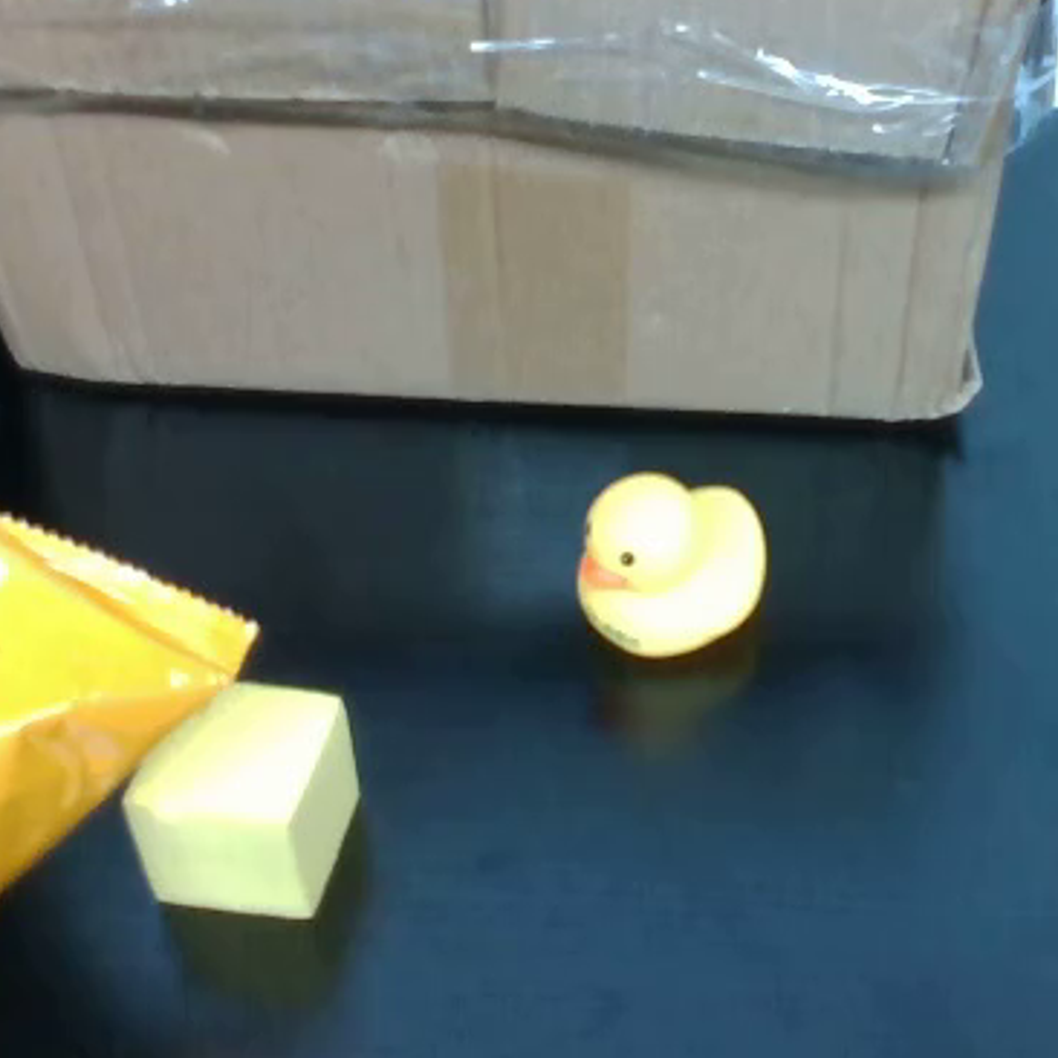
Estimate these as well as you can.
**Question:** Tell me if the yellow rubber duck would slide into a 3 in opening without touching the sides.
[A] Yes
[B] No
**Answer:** [A]

